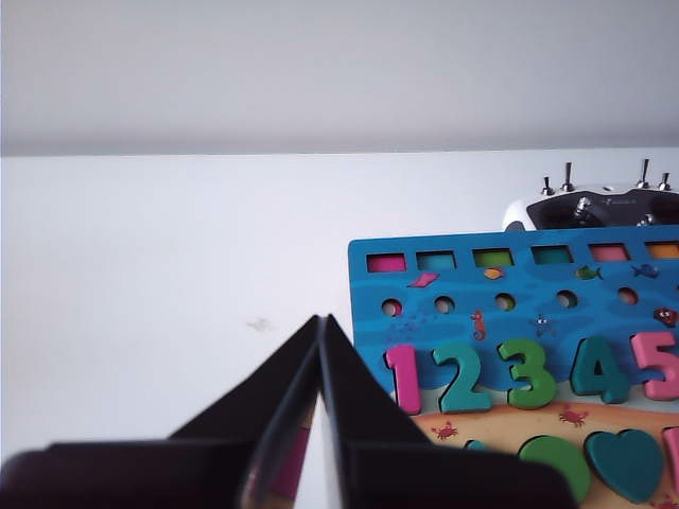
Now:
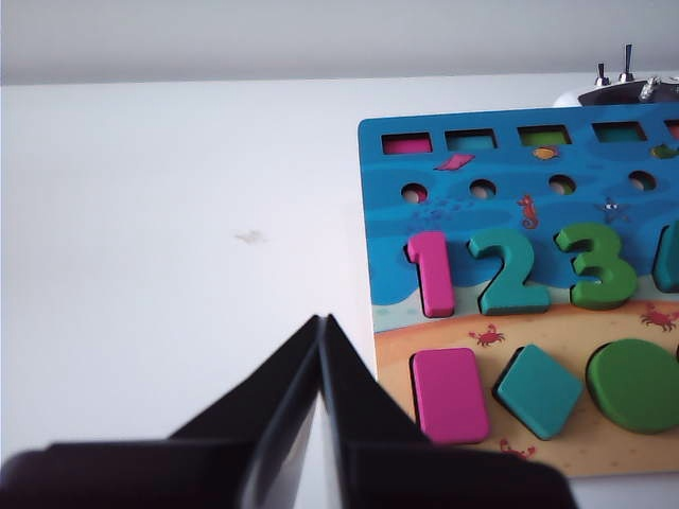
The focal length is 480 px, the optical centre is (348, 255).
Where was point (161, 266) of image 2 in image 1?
[185, 353]
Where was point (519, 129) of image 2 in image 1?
[473, 251]
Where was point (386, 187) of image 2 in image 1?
[370, 301]
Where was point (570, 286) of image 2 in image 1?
[507, 390]
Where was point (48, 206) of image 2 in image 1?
[84, 293]
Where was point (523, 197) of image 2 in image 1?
[475, 313]
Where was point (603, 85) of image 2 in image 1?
[548, 195]
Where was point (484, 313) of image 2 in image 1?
[443, 412]
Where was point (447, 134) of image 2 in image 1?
[417, 254]
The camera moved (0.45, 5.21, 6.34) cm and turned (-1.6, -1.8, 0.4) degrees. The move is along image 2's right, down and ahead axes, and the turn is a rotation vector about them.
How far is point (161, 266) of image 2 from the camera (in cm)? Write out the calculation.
In image 1: (185, 353)
Lens distortion: small
Corrected for the turn = (185, 353) rotated by (1.6, 1.8, -0.4) degrees = (203, 339)
Disparity in y = 339 - 266 = 73 px
Pixels from centre = 339 - 255 = 84 px
Depth = (focal length · move down - pixels from centre · move ahead) / disparity = (480 · 5.21 - 84 · 6.34) / 73 = (2500.8 - 532.56) / 73 = 1968.24 / 73 = 27.0 cm
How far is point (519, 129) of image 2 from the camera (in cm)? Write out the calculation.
In image 1: (473, 251)
Lens distortion: small
Corrected for the turn = (473, 251) rotated by (1.6, 1.8, -0.4) degrees = (489, 237)
Disparity in y = 237 - 129 = 108 px
Pixels from centre = 237 - 255 = -18 px
Depth = (focal length · move down - pixels from centre · move ahead) / disparity = (480 · 5.21 - (-18) · 6.34) / 108 = (2500.8 - (-114.12)) / 108 = 2614.92 / 108 = 24.2 cm
